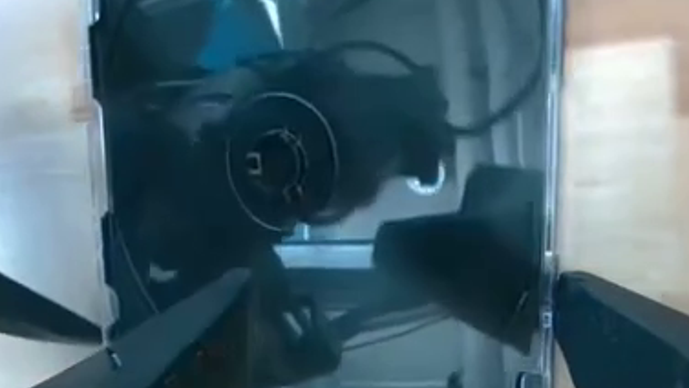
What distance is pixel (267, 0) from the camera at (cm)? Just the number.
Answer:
13.5
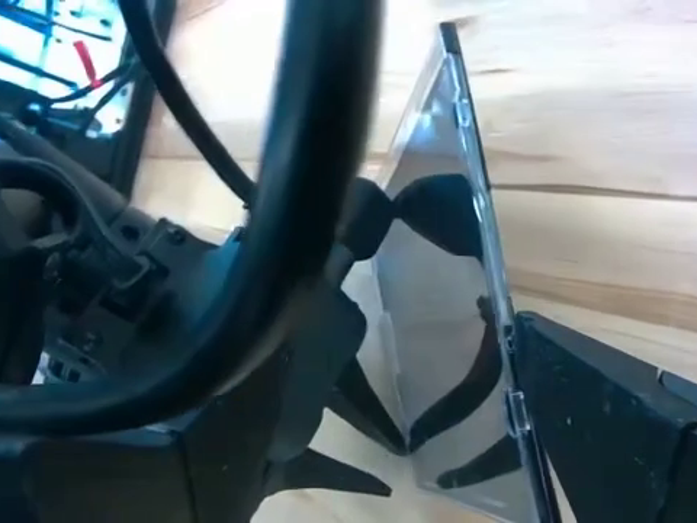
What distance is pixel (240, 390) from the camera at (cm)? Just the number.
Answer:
7.8
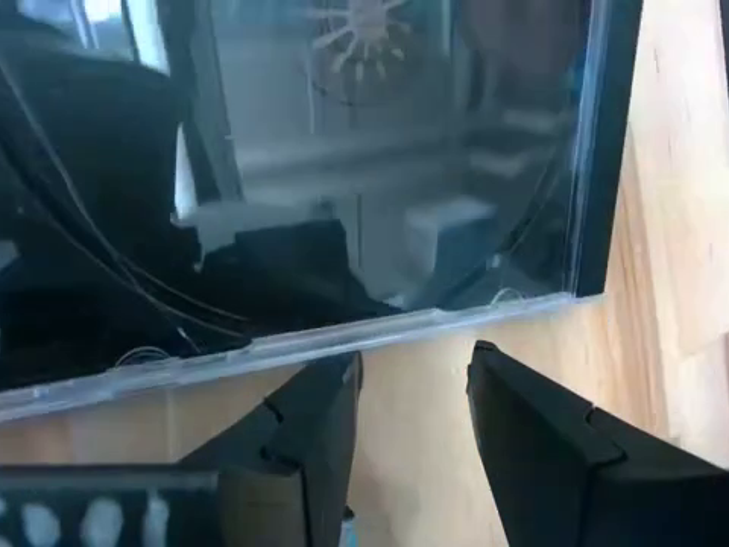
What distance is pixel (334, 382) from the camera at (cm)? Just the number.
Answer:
8.4
